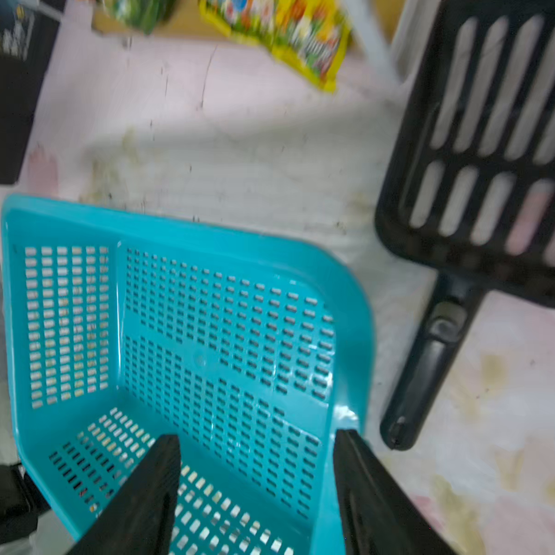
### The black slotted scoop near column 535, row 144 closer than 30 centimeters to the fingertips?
yes

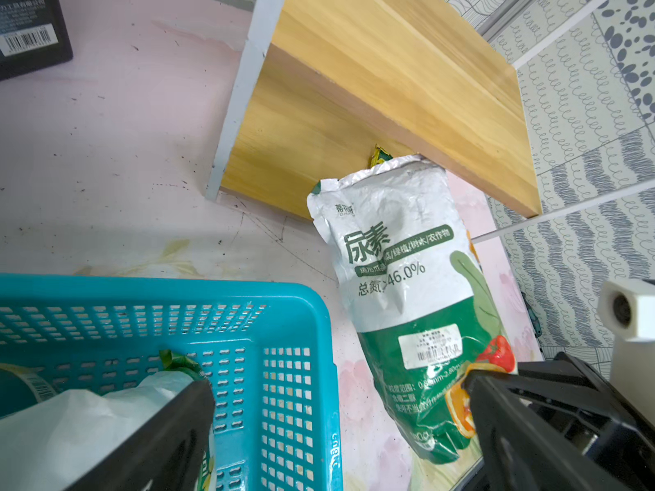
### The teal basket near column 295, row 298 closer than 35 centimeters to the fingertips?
yes

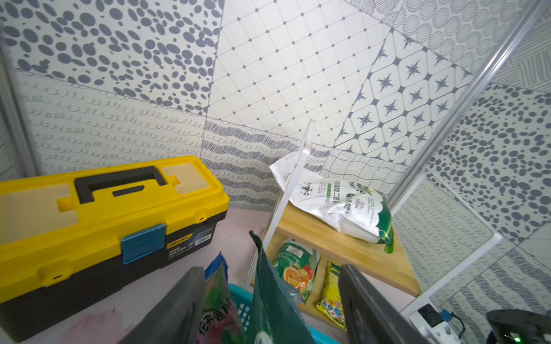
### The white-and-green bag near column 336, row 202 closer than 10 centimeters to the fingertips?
no

